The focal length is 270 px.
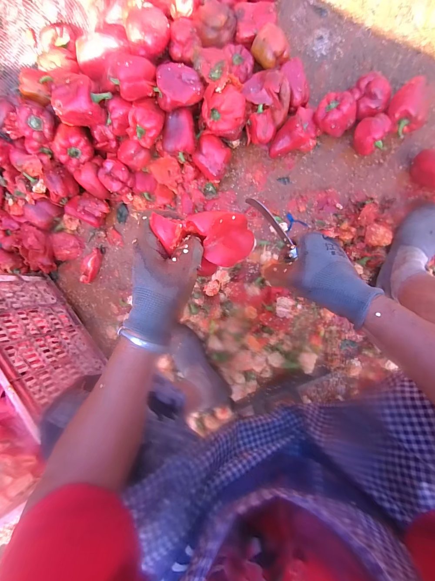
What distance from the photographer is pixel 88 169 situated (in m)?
0.687

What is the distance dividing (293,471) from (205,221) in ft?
1.141

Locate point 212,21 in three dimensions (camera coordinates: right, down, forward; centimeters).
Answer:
(-1.1, -59.9, 60.8)

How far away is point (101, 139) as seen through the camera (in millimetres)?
700

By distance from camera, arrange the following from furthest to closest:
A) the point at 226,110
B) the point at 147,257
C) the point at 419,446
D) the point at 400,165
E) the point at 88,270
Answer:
1. the point at 88,270
2. the point at 400,165
3. the point at 226,110
4. the point at 419,446
5. the point at 147,257

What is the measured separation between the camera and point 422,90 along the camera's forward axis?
0.598 meters

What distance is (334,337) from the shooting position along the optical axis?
0.719m

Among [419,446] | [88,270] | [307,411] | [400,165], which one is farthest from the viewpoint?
[88,270]

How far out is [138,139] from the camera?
0.621 metres

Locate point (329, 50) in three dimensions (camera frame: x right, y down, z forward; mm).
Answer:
(288, -620, 706)

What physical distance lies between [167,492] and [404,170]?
0.843 meters

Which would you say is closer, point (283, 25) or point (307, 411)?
point (307, 411)

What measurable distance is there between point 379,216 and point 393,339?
0.483 meters

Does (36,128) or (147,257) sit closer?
(147,257)

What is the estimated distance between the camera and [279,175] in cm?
73.2

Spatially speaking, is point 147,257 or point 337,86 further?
point 337,86

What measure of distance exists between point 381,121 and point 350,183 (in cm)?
14.0

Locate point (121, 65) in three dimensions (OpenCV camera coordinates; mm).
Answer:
(-191, -445, 542)

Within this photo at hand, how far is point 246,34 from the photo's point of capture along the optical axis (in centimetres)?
67.1

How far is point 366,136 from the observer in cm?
64.2

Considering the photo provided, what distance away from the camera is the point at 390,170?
695mm

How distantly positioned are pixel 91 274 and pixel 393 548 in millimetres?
819

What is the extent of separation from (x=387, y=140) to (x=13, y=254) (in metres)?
1.090
